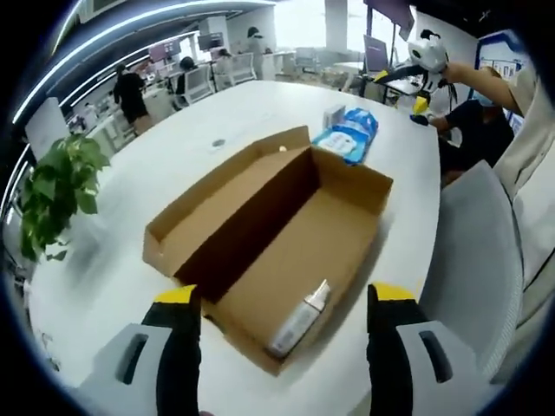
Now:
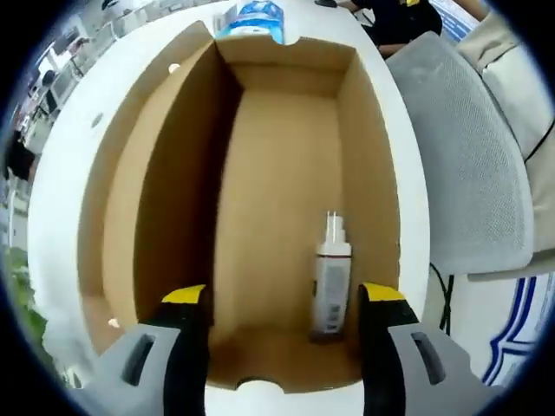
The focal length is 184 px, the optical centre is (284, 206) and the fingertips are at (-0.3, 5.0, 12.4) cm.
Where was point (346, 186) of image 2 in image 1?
[345, 272]
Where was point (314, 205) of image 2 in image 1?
[319, 275]
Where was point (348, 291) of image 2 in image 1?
[306, 332]
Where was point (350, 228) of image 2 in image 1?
[331, 296]
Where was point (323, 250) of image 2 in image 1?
[308, 299]
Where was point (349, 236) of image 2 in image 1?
[327, 300]
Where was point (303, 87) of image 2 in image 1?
[355, 200]
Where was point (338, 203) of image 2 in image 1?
[335, 279]
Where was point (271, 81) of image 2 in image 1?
[337, 188]
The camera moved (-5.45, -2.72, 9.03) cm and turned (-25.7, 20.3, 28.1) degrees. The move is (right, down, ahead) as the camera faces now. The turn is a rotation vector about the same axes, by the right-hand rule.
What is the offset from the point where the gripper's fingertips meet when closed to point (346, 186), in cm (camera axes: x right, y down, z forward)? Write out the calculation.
In image 1: (345, 272)
Lens distortion: too large to triangulate
Depth by eye: about 17.3 cm
Right of the camera: about 6.1 cm
Down from the camera: about -1.9 cm
From the fingertips = (right, down, depth) - fingertips = (6.1, -1.9, 17.3) - (-0.3, 5.0, 12.4) = (6.4, -6.9, 4.9) cm
Is that point where the fingertips would close? no
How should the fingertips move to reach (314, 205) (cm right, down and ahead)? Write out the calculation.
In image 1: (319, 275)
Lens distortion: too large to triangulate
Depth by eye: about 17.9 cm
Right of the camera = (x - centre x) * depth / focal length = (314 - 284) * 17.9 / 184 = 2.9 cm
Down from the camera = (y - centre y) * depth / focal length = (205 - 206) * 17.9 / 184 = -0.1 cm
From the fingertips = (right, down, depth) - fingertips = (2.9, -0.1, 17.9) - (-0.3, 5.0, 12.4) = (3.2, -5.1, 5.5) cm
Is that point where the fingertips would close? no
